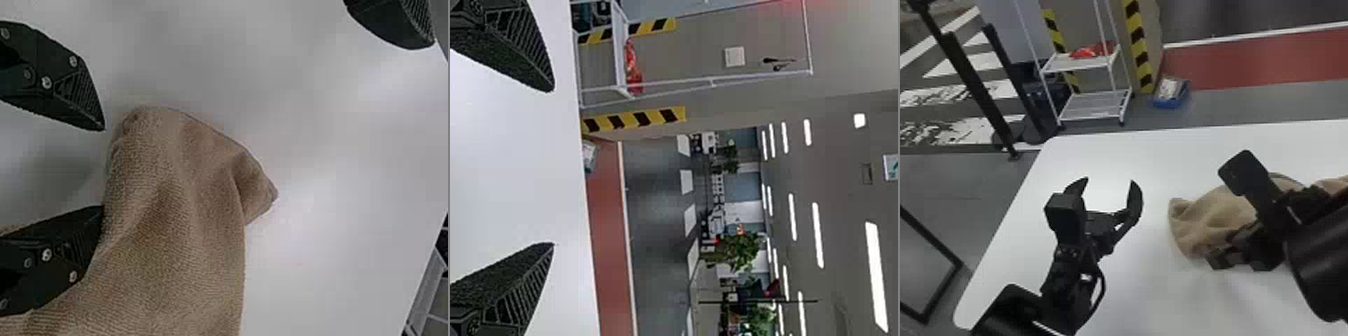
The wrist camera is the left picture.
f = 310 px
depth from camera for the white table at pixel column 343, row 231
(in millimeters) 352 mm.
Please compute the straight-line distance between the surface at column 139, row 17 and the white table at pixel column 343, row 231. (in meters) 0.303 m.
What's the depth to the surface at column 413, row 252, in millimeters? 425 mm.
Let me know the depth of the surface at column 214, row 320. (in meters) 0.233 m.
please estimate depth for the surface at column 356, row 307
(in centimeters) 35.4 cm.
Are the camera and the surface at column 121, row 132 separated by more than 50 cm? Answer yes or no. No.
